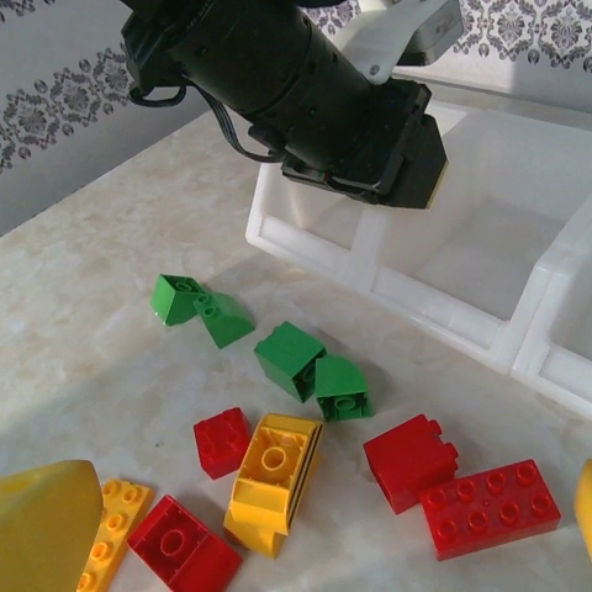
<question>How far does the hand have to reach forward to get level with the red cube-like brick? (Unit: mm) No need to be exact. Leave out the unit.</question>
<answer>124</answer>
<question>Question for the scene: gripper goes 84 mm ahead in its facing direction — is the small chunky plastic bricks still beyond it? Return a boolean.</question>
<answer>true</answer>
<question>Is the red cube-like brick located on the left relative to the gripper in this image? Return a boolean.</question>
<answer>false</answer>
<question>Relative to the gripper, is the small chunky plastic bricks on the left? Return a boolean.</question>
<answer>true</answer>
